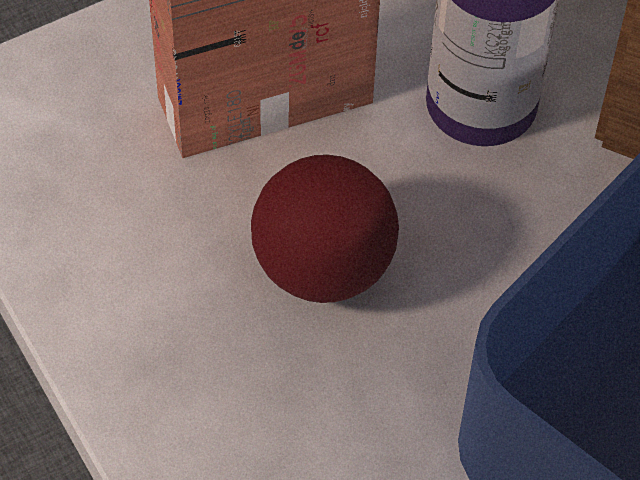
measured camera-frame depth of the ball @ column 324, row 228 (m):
0.83
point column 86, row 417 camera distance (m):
0.84
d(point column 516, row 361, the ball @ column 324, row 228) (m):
0.11
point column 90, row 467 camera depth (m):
0.85
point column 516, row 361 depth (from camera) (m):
0.85
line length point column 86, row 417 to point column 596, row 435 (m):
0.23
